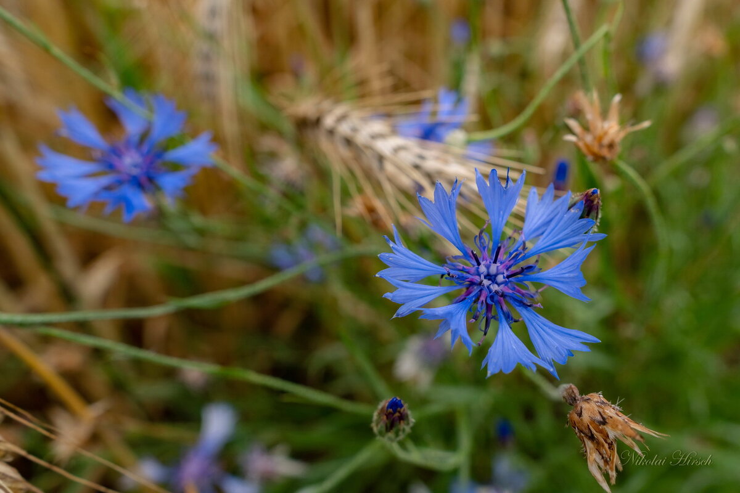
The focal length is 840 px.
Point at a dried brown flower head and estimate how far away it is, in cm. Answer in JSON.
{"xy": [599, 129], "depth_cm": 18.6}
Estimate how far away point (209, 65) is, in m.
0.266
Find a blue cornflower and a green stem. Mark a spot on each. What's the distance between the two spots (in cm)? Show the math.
Blue cornflower: pixel (497, 273), depth: about 17.1 cm
Green stem: pixel (212, 371), depth: about 20.0 cm
Offset across the image: about 6.8 cm
Depth offset = 20.0 - 17.1 = 2.9 cm
Distance = sqrt(offset across the image^2 + depth offset^2) = sqrt(6.8^2 + 2.9^2) = 7.4 cm
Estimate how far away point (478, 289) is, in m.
0.169
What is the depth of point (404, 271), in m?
0.161
